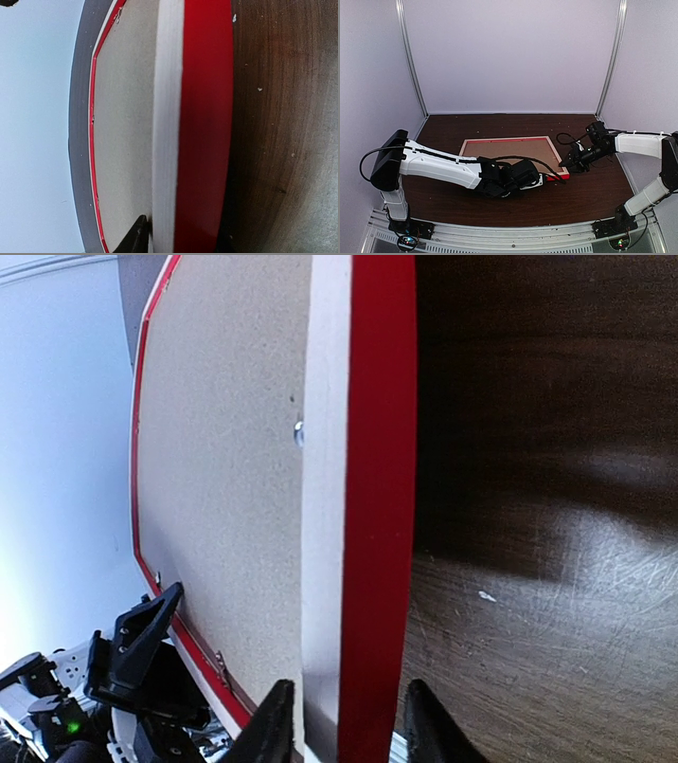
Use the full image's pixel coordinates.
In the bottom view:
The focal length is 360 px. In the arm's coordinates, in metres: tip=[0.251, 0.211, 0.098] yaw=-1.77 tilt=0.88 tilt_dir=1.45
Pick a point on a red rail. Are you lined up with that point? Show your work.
Red rail: at (376, 466)
Where the gripper would land if lowered vertically: (349, 698)
Gap right in the picture ≈ -0.006 m, after correcting for the viewing angle (in raw pixels, the point is right of the landing spot)
Gap up in the picture ≈ 0.063 m
Picture right, in the arm's axes = (cos(yaw), sin(yaw)) = (cos(-1.77), sin(-1.77)) = (-0.198, -0.980)
Picture up, in the arm's axes = (-sin(yaw), cos(yaw)) = (0.980, -0.198)
Move = gap right × picture right + gap up × picture up = -0.006 × (-0.198, -0.980) + 0.063 × (0.980, -0.198) = (0.063, -0.007) m
New position = tip + move = (0.251, 0.211) + (0.063, -0.007) = (0.314, 0.204) m
Distance to move = √(0.063² + (-0.007)²) = 0.063 m
Lined up (within 0.02 m)? 0.063 ≥ 0.02, so no
